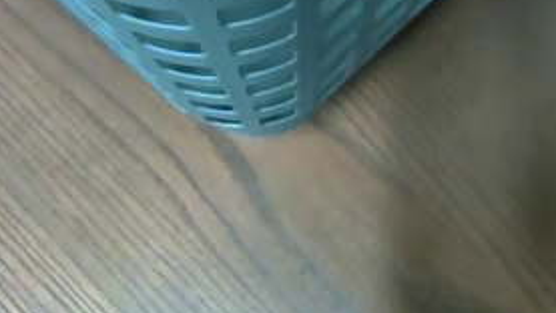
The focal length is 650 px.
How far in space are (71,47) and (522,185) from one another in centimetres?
25.8

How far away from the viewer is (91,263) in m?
0.349

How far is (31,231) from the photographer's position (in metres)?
0.357

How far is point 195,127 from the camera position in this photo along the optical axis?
36.6 centimetres

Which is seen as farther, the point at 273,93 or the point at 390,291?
the point at 390,291

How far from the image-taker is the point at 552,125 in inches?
13.74

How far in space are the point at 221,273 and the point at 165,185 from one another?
0.182ft

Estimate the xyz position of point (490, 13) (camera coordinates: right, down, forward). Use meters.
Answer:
(0.125, -0.085, 0.374)

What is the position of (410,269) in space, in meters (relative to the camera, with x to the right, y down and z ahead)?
(0.069, 0.059, 0.332)

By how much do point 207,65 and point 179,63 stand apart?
0.011 meters

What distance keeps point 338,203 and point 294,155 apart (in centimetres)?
3.6

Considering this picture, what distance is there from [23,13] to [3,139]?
73mm

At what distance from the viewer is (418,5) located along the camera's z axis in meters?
0.338

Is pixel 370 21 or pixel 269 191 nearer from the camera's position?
pixel 370 21

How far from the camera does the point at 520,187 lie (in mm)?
340

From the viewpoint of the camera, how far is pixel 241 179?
355 millimetres

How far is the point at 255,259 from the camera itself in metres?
0.342

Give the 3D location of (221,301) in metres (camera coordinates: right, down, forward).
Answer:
(-0.027, 0.073, 0.337)

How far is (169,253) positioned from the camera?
0.346 meters

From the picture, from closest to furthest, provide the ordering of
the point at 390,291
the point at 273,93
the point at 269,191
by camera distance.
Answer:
the point at 273,93
the point at 390,291
the point at 269,191

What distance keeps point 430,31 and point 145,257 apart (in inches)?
7.84

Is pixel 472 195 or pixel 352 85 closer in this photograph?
pixel 472 195

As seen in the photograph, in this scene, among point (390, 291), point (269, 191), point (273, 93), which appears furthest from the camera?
point (269, 191)
